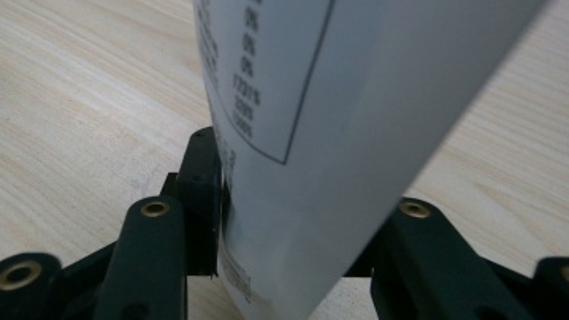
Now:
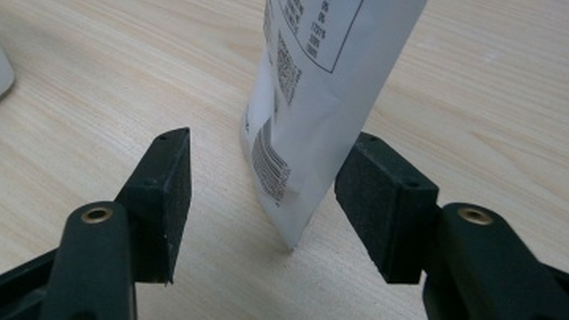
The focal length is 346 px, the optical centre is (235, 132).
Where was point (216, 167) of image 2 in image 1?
hidden
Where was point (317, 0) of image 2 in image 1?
moved
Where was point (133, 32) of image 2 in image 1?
[64, 41]
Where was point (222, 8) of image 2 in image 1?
[181, 13]
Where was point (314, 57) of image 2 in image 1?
moved
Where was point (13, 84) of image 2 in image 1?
out of view
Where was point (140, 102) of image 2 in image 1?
[62, 141]
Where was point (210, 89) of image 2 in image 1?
[157, 123]
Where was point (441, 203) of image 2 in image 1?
hidden
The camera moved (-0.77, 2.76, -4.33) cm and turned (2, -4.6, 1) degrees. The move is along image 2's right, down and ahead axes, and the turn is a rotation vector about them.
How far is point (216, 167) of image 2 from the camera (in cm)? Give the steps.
Match in image 1: hidden, so can't triangulate
Estimated depth ≈ 17.2 cm
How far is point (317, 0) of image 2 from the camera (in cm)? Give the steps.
Match in image 1: it moved, so can't triangulate
Estimated depth ≈ 7.7 cm
